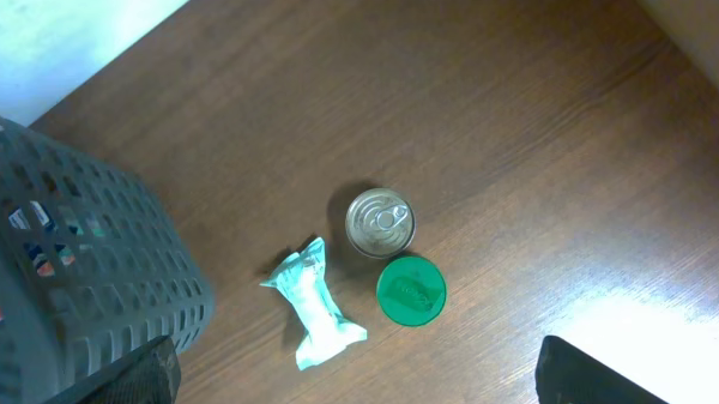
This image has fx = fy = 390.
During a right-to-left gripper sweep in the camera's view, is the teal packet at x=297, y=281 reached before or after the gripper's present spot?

after

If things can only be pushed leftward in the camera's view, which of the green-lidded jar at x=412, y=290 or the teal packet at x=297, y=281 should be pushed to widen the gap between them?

the teal packet

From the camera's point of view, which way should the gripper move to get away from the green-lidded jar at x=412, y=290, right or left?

left

